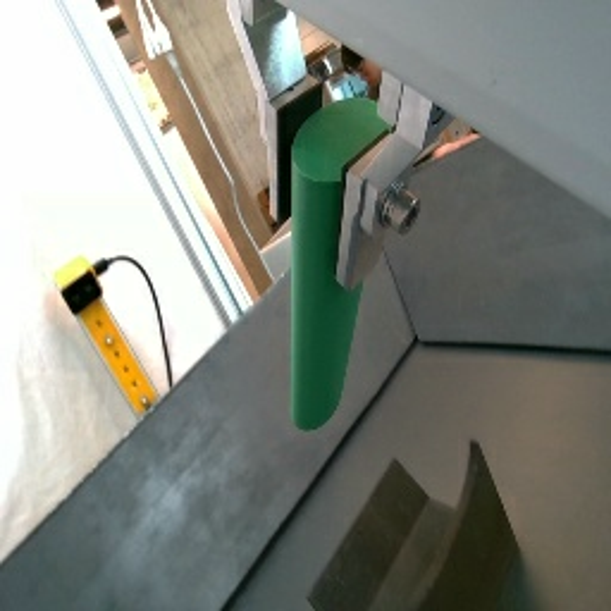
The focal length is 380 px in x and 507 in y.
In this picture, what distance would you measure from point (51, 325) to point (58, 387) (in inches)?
2.59

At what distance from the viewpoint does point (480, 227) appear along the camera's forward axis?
45.9 cm

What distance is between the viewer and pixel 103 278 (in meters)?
0.559

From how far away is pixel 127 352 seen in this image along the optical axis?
1.743 ft

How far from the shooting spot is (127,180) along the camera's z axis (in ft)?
1.873

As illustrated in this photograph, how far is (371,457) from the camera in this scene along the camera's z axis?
429 mm

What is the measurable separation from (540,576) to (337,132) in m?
0.262

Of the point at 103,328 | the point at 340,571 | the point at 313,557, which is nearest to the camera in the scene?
the point at 340,571

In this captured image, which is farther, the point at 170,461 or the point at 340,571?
the point at 170,461

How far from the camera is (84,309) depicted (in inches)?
19.79

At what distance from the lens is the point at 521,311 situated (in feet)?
1.321

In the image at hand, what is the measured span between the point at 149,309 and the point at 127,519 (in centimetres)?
24.5

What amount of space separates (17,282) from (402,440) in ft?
1.719

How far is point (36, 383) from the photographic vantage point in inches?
19.78

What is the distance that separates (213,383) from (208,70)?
9.264 ft

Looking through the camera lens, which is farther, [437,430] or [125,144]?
[125,144]

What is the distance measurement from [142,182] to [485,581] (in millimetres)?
571

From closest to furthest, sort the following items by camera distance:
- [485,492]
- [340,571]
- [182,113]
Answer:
[485,492], [340,571], [182,113]

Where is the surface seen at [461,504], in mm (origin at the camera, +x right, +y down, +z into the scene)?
(107, 97, 243)

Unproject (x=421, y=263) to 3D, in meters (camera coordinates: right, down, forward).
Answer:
(0.178, -0.049, 0.542)

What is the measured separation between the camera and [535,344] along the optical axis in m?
0.386

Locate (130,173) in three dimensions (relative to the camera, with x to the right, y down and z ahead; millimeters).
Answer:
(-259, -156, 572)

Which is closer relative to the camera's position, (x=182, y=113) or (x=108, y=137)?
(x=108, y=137)
